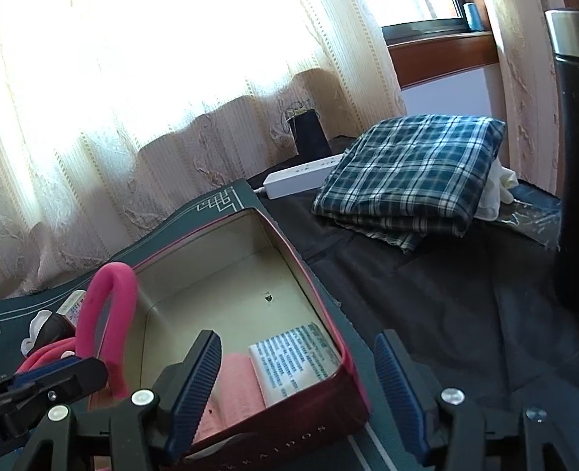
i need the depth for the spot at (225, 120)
About 561 mm.
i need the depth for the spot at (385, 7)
About 732 mm.
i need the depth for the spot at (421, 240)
About 262 mm.
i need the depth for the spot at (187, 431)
About 72 mm.
